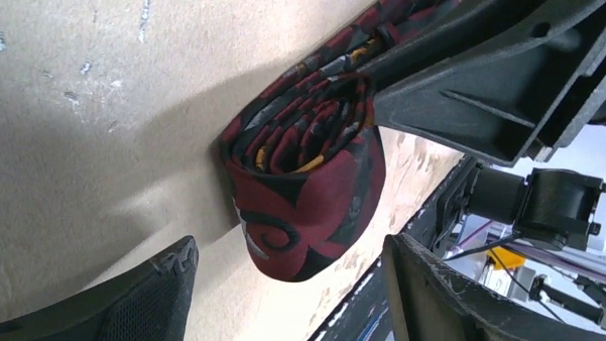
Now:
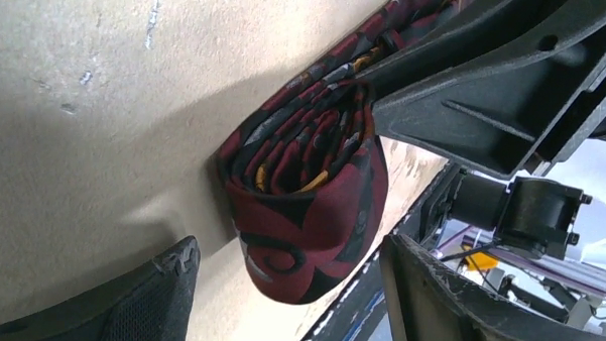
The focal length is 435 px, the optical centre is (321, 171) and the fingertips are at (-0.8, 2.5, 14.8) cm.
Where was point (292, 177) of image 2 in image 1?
[290, 159]
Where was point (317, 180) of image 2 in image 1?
[313, 162]
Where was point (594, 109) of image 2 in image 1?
[591, 93]
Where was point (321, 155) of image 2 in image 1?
[319, 141]
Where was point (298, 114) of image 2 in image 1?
[296, 102]
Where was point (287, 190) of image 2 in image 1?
[285, 170]
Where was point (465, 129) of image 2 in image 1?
[465, 118]
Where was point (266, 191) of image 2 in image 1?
[265, 170]
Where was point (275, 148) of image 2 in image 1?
[274, 133]
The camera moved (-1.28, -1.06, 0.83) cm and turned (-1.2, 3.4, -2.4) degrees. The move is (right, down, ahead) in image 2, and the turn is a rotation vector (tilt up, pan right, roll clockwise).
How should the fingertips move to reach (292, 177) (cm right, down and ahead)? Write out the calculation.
In image 1: (290, 159)
Lens distortion: small
Corrected for the turn = (290, 159) rotated by (1.2, -3.4, 2.4) degrees = (265, 148)
Parallax in y = 148 - 177 = -29 px
Pixels from centre = 148 - 171 = -23 px
Depth = (focal length * move down - pixels from centre * move ahead) / parallax = (435 * (-1.06) - (-23) * 0.83) / (-29) = (-461.1 - (-19.09)) / (-29) = -442.01 / (-29) = 15.2 cm
Right of the camera = (x - centre x) * depth / focal length = (292 - 321) * 15.2 / 435 = -1.0 cm
Down from the camera = (y - centre y) * depth / focal length = (177 - 171) * 15.2 / 435 = 0.2 cm
Offset = (right, down, depth) - fingertips = (-1.0, 0.2, 15.2) - (-0.8, 2.5, 14.8) = (-0.2, -2.3, 0.4) cm
Between the fingers? no
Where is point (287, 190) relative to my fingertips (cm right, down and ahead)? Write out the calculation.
In image 1: (285, 170)
Lens distortion: small
Corrected for the turn = (285, 170) rotated by (1.2, -3.4, 2.4) degrees = (259, 159)
Parallax in y = 159 - 190 = -31 px
Pixels from centre = 159 - 171 = -12 px
Depth = (focal length * move down - pixels from centre * move ahead) / parallax = (435 * (-1.06) - (-12) * 0.83) / (-31) = (-461.1 - (-9.96)) / (-31) = -451.14 / (-31) = 14.6 cm
Right of the camera = (x - centre x) * depth / focal length = (287 - 321) * 14.6 / 435 = -1.1 cm
Down from the camera = (y - centre y) * depth / focal length = (190 - 171) * 14.6 / 435 = 0.6 cm
Offset = (right, down, depth) - fingertips = (-1.1, 0.6, 14.6) - (-0.8, 2.5, 14.8) = (-0.3, -1.9, -0.2) cm
Between the fingers? maybe
